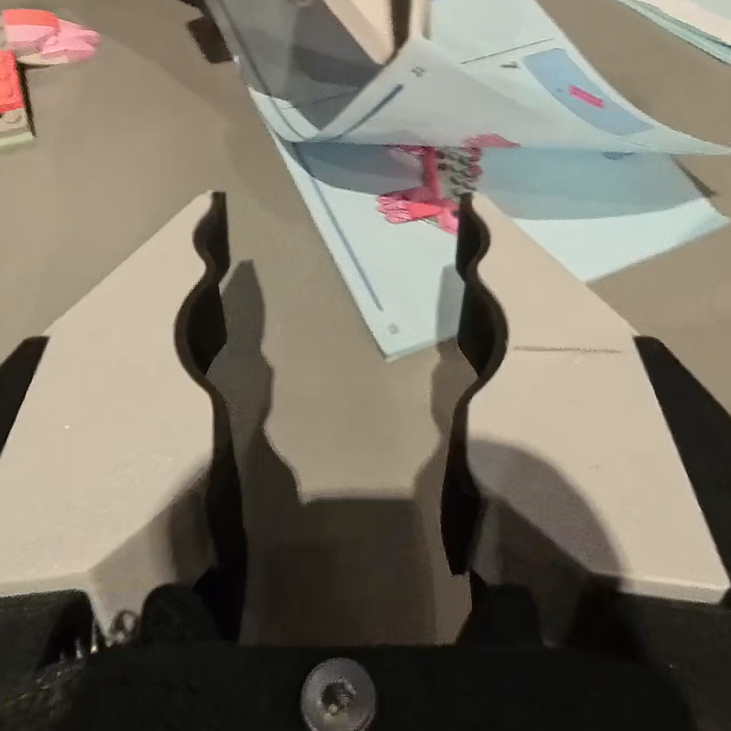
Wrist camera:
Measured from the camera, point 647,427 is 8 centimetres away.
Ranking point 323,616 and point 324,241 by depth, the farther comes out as point 324,241.
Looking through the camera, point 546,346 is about 9 centimetres away.
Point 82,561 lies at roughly 7 centimetres from the camera.
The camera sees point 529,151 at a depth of 21 centimetres.
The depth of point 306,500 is 16 centimetres.
